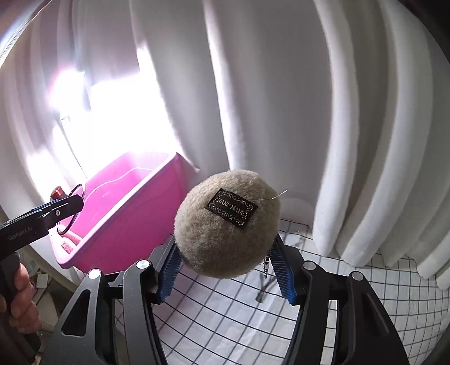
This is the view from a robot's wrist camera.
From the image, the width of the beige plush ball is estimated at 6cm.
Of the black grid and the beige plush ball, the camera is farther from the black grid.
